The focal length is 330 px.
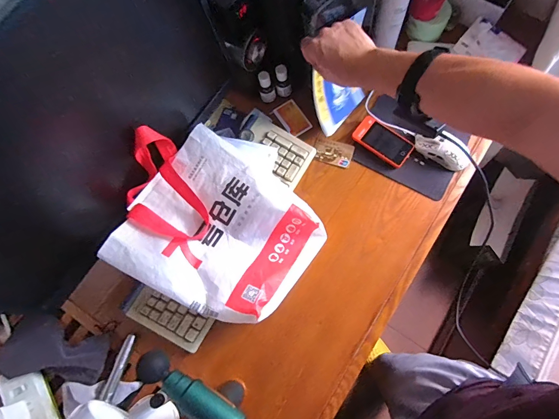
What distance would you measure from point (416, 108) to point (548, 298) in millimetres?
719

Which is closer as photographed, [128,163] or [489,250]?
[128,163]

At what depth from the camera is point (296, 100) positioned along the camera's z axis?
0.76 meters

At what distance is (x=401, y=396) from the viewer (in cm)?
59.0

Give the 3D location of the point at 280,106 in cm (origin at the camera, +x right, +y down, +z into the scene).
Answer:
(0.5, -23.5, 76.3)

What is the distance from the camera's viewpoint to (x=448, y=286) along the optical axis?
124.8 centimetres

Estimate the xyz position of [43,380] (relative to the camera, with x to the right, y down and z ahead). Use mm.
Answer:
(-429, 314, 655)

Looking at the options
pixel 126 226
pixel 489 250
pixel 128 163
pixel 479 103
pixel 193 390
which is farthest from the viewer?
pixel 489 250

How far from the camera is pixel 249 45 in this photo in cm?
63.2

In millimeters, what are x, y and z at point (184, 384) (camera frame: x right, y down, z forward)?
(-143, 267, 525)

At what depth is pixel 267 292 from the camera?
570 mm

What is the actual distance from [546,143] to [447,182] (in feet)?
1.34

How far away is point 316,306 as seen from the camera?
2.100 feet

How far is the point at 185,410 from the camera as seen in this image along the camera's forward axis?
517mm

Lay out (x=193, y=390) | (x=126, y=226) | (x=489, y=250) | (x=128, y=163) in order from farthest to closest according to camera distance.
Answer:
(x=489, y=250) > (x=128, y=163) > (x=126, y=226) > (x=193, y=390)

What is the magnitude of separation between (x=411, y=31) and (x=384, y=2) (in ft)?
0.53

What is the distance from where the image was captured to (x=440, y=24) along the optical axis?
2.406 ft

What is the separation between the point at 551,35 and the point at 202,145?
2.465 feet

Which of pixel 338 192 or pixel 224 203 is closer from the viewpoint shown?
pixel 224 203

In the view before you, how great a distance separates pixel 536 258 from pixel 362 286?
702mm

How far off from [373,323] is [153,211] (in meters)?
0.45

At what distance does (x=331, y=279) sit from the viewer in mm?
649

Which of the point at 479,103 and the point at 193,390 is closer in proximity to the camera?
the point at 479,103
